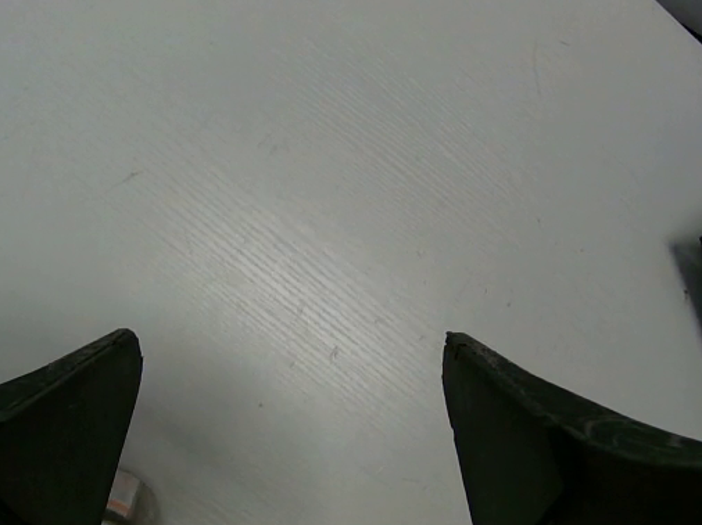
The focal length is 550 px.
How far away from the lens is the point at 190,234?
0.999 ft

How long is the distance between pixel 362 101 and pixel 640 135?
20.7 cm

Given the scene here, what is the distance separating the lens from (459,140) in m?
0.36

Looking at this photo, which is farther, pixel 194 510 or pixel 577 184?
pixel 577 184

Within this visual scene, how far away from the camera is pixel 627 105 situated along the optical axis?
1.327 feet

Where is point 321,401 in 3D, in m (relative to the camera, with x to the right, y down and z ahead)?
(-0.018, 0.081, 0.313)

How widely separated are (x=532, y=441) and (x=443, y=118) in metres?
0.30

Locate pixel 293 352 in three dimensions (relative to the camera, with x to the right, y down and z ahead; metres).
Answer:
(-0.034, 0.052, 0.313)

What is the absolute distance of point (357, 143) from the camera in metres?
0.34

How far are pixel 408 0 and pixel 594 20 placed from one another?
142 mm

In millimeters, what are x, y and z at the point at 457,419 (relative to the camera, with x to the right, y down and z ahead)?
(26, 39, 136)

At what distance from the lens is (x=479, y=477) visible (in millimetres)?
118

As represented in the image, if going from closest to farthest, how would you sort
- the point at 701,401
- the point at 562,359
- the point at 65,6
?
the point at 65,6, the point at 562,359, the point at 701,401

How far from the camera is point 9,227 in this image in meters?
0.28

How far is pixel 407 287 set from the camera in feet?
1.11

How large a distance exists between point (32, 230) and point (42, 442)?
0.749 feet

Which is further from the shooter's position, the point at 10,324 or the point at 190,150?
the point at 190,150

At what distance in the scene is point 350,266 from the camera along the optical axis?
0.33 m

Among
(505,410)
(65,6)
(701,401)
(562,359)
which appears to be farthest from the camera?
(701,401)

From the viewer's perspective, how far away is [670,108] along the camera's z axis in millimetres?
416

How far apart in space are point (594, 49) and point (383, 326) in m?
0.25

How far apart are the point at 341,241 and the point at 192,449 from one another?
14.7 cm
